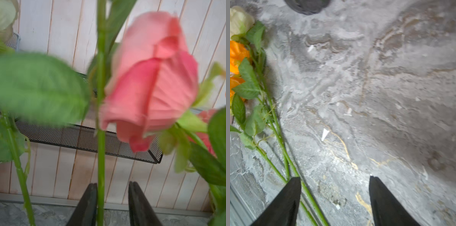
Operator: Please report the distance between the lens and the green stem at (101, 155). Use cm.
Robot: around 8.1 cm
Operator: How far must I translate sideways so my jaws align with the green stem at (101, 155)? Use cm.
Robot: left 0.8 cm
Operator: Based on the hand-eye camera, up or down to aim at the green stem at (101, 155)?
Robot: up
